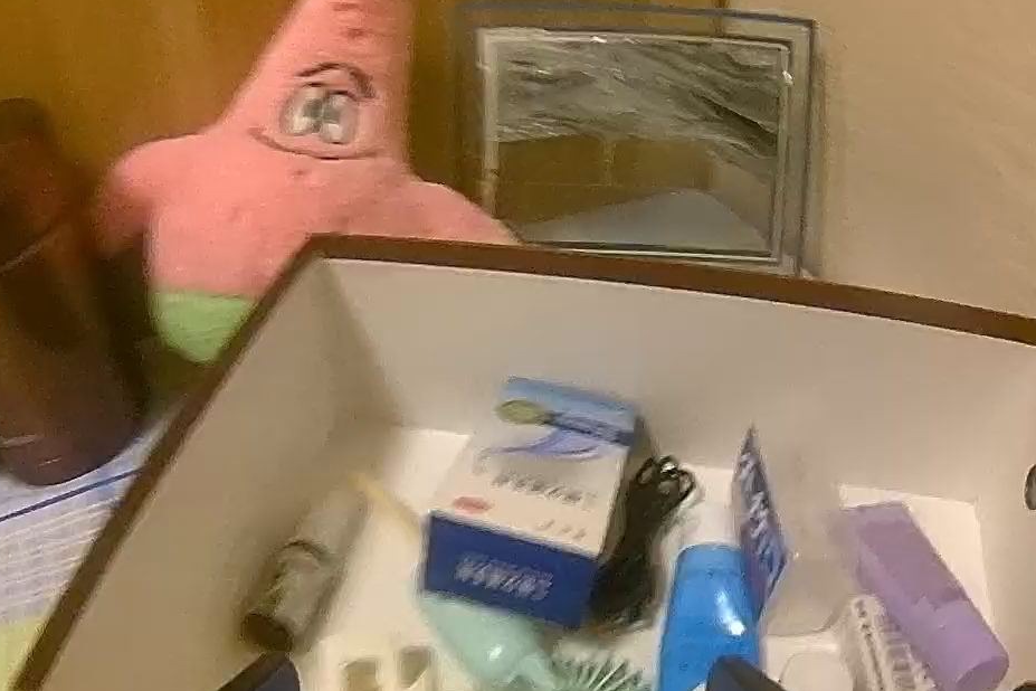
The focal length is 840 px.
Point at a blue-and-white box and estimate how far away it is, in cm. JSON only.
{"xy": [523, 511], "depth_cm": 30.5}
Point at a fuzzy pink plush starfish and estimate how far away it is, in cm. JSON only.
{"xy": [305, 153], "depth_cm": 37.9}
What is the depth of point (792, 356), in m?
0.347
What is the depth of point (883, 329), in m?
0.324
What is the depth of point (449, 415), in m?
0.424
